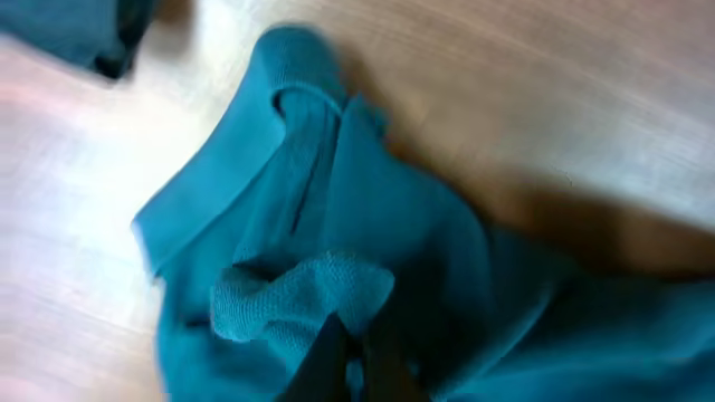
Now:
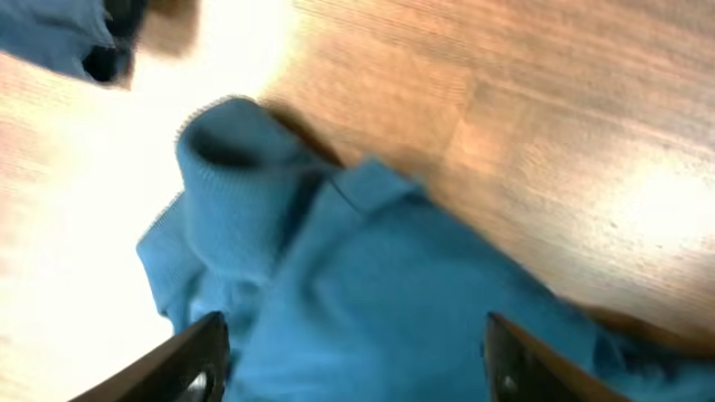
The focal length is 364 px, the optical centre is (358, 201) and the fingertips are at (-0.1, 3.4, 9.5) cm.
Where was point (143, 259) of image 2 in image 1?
[142, 231]
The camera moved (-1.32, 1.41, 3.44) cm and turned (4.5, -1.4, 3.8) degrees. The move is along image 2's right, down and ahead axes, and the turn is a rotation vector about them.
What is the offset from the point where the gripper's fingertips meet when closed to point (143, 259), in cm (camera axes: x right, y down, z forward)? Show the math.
Same point in image 1: (142, 231)
Lens distortion: small
With the camera's turn undone = (142, 231) rotated by (-4.5, 1.4, -3.8) degrees = (155, 273)
Shift in y = 273 - 259 = 14 px
Pixels from centre = 273 - 201 = 72 px
Depth = (focal length * move down - pixels from centre * move ahead) / shift = (364 * 1.41 - 72 * 3.44) / 14 = (513.24 - 247.68) / 14 = 265.56 / 14 = 19.0 cm
Right of the camera ≈ -11.4 cm
Down from the camera ≈ 3.1 cm
Offset = (right, down, depth) - fingertips = (-11.4, 3.1, 19.0) - (-0.1, 3.4, 9.5) = (-11.3, -0.3, 9.5) cm
Would the fingertips close on that exact spot? no
